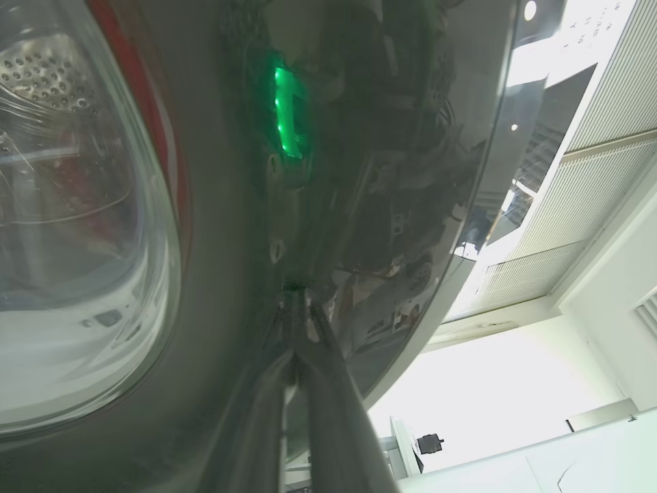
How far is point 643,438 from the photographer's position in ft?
3.881

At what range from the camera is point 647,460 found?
3.801 ft

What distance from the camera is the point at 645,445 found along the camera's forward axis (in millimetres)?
1176

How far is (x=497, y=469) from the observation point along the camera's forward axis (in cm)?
124.0

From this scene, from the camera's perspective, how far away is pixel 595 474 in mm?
1177

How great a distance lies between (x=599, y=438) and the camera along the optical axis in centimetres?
121.2

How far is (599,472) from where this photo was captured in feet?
3.860
